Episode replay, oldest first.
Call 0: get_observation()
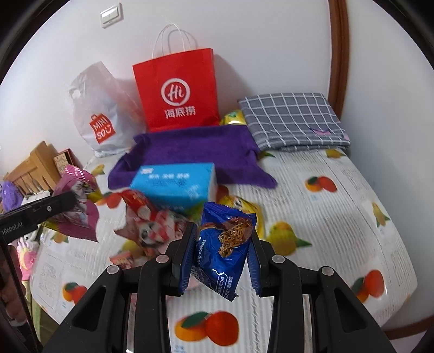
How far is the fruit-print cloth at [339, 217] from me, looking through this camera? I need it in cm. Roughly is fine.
26 cm
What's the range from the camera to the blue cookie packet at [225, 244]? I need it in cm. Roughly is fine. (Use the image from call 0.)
9 cm
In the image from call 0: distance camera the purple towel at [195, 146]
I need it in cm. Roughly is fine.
46 cm
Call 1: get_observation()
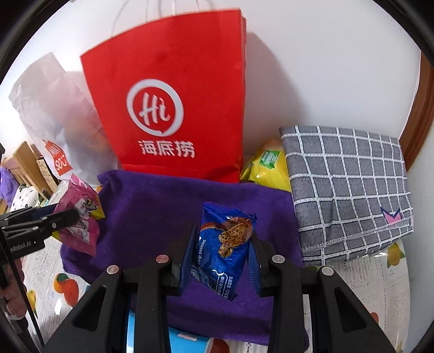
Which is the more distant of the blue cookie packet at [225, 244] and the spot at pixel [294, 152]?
the spot at pixel [294, 152]
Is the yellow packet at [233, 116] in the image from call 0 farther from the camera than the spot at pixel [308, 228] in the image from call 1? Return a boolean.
true
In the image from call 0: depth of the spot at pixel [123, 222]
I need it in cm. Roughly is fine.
29 cm
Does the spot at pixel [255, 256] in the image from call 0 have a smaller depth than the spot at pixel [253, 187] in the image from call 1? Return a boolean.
true
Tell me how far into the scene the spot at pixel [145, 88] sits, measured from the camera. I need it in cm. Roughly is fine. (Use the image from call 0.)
39 cm
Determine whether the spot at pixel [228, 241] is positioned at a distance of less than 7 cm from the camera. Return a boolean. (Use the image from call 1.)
false
